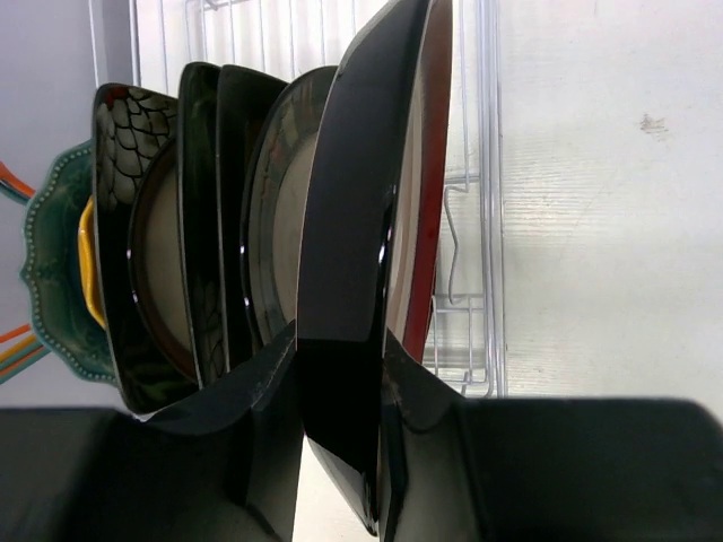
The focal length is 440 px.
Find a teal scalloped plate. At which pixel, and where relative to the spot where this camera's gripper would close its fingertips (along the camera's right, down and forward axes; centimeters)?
[51, 272], offset (-19.2, -2.0, 13.2)

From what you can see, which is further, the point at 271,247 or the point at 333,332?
the point at 271,247

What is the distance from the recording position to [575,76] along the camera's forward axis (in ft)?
1.128

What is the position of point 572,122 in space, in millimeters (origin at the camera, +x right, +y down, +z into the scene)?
(171, -123, 347)

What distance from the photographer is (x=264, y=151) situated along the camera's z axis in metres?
0.201

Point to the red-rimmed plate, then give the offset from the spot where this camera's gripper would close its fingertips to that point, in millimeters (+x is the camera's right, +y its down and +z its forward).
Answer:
(356, 226), offset (5, -29, -47)

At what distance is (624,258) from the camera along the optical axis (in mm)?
344

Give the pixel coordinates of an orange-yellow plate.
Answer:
(89, 254)

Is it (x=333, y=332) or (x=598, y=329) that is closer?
(x=333, y=332)

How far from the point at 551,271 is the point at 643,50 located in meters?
0.178

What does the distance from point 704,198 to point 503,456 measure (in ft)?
1.279

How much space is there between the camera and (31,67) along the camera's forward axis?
0.398 metres

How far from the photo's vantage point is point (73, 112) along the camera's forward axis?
43.8 centimetres

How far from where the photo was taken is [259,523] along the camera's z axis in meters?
0.076

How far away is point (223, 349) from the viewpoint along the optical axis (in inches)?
8.82

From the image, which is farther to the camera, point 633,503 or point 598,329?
point 598,329

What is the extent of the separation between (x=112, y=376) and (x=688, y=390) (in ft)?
1.415

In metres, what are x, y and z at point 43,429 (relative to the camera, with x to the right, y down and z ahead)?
(-0.023, 0.011, 0.032)

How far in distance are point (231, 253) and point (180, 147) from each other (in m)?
0.059

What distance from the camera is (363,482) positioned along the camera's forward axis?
0.113m
